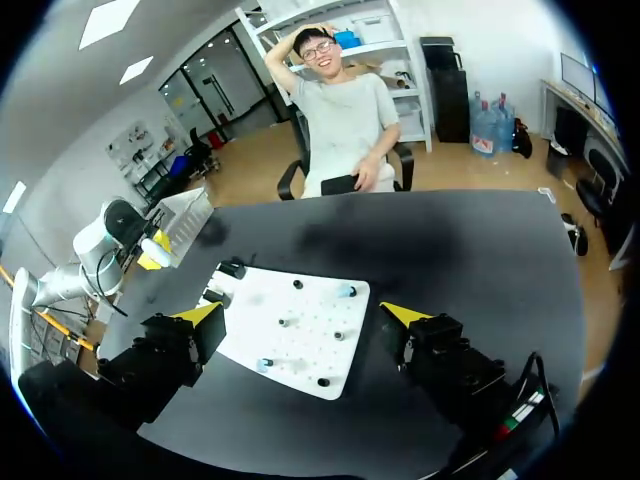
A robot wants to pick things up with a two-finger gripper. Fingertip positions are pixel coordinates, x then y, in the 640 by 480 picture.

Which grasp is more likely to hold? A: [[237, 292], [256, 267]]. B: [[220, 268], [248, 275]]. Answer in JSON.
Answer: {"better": "B", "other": "misses"}

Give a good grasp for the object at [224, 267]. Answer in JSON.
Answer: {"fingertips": [[227, 281], [238, 262]]}

